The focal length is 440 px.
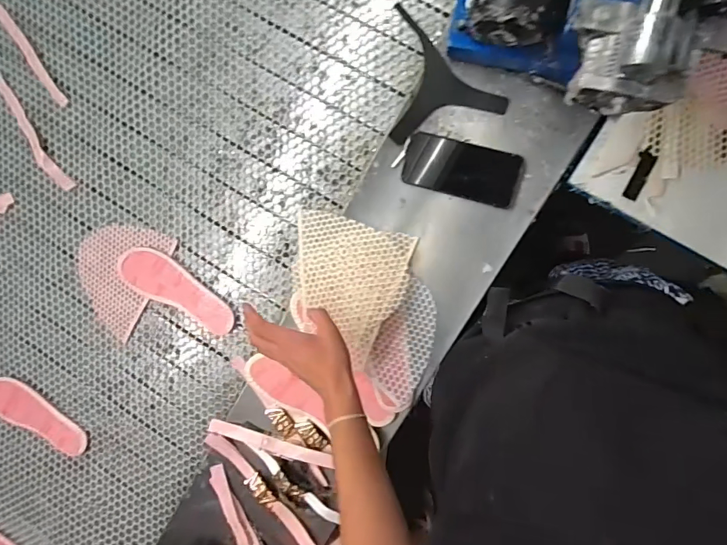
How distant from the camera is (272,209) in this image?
28.82 inches

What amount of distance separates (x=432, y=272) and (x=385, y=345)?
0.133m

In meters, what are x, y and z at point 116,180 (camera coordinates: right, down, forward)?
(-0.430, -0.162, 0.780)

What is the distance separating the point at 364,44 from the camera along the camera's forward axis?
65.8 cm

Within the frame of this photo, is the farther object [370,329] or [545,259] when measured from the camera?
[545,259]

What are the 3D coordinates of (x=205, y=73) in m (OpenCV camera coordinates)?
(-0.258, -0.329, 0.719)

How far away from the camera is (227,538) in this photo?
80.3cm

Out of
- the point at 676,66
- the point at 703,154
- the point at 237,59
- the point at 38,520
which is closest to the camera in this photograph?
the point at 676,66

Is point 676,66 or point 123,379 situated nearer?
point 676,66

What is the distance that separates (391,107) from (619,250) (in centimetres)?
93.9

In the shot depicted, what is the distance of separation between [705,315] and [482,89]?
1044mm

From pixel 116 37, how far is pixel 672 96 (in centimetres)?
81.9

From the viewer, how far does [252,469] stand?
759 mm

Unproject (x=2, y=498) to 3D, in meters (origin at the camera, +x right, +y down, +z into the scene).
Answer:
(-0.706, 0.442, 0.918)

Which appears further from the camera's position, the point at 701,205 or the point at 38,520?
the point at 38,520

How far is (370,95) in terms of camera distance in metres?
0.664

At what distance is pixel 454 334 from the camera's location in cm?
65.6

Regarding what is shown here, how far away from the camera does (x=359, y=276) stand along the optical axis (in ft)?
2.123

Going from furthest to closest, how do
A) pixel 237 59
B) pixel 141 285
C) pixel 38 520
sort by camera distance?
1. pixel 38 520
2. pixel 141 285
3. pixel 237 59

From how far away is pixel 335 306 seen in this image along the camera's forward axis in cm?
65.5

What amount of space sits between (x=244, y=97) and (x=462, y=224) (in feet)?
1.345

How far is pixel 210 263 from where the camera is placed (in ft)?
2.498

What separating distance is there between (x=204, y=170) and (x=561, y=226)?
0.991 m
